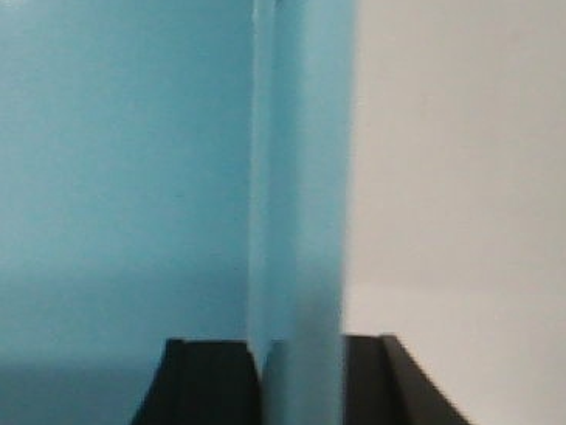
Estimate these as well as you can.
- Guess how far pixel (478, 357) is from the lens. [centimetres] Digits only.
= 34.0
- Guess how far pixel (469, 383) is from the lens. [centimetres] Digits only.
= 34.2
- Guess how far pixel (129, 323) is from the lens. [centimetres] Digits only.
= 18.5
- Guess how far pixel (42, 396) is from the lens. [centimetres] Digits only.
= 18.9
